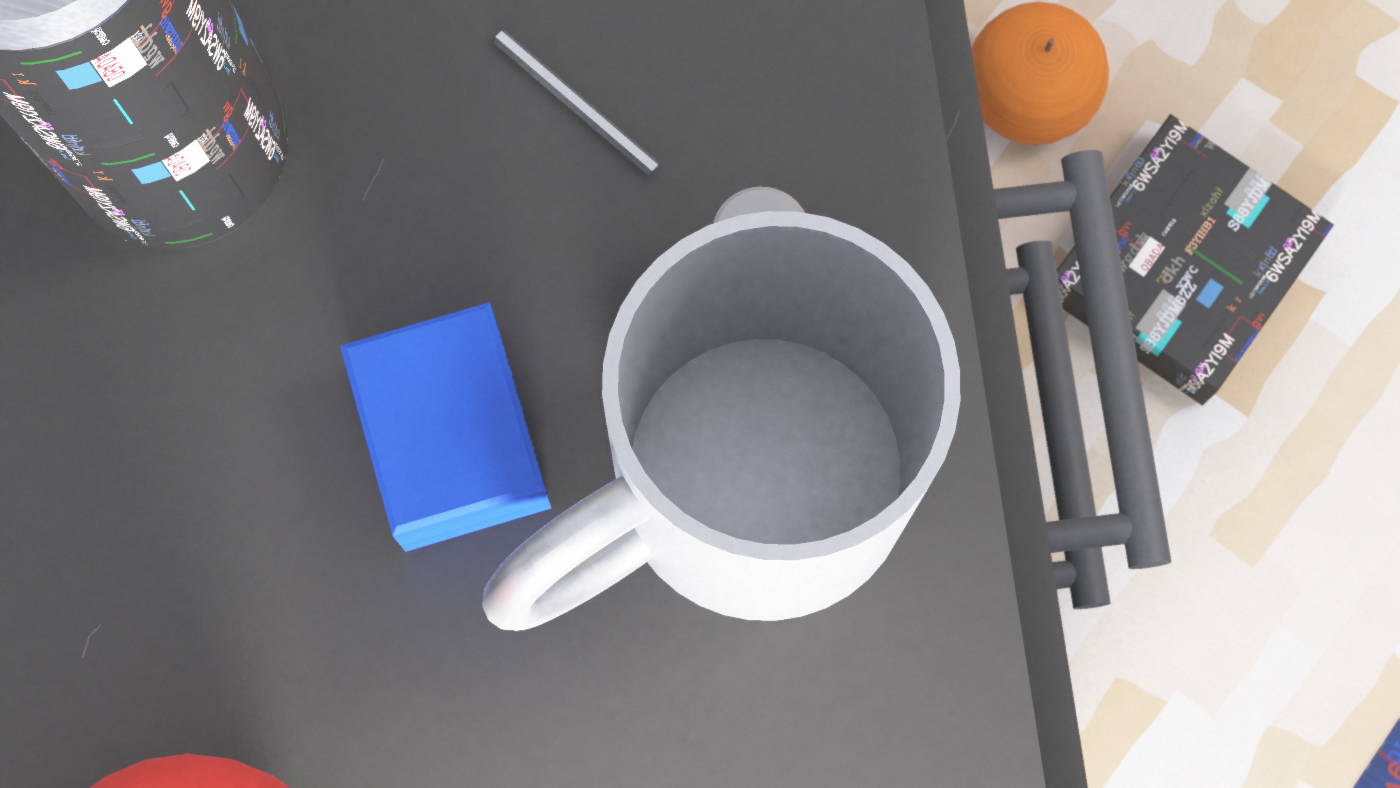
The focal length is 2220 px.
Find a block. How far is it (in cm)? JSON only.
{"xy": [445, 427], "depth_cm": 48.8}
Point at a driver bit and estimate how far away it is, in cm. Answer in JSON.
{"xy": [576, 103], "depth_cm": 52.8}
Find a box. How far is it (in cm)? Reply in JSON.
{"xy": [1200, 256], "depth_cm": 93.0}
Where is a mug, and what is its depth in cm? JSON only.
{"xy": [754, 426], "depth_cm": 51.1}
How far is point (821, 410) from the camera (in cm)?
51.2
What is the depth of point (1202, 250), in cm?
93.1
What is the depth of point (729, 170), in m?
0.529
